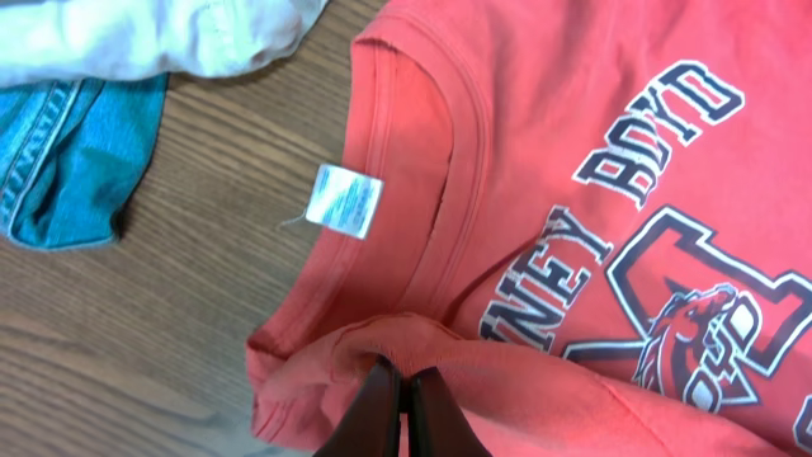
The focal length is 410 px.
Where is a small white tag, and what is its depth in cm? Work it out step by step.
Position in the image: (345, 197)
Opposite edges: (312, 191), (375, 210)
Apparent span = √((375 - 312)² + (210 - 191)²) = 66 px
Physical span ≈ 3.6 cm
Distance = focal length × physical span / apparent span = 410 × 3.6 / 66 = 22.4 cm
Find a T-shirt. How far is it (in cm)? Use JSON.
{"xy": [576, 131], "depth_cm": 21.9}
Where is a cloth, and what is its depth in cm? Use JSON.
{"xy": [78, 126], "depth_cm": 21.5}
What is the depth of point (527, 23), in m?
0.217
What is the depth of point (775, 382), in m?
0.217
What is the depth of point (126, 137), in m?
0.221
